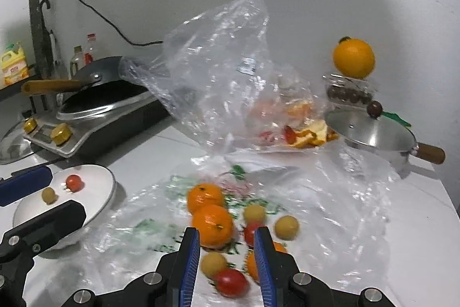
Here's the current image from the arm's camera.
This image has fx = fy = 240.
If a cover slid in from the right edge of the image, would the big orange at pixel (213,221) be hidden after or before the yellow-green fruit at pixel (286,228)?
After
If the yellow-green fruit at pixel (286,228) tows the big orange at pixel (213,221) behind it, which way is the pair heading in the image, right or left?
Right
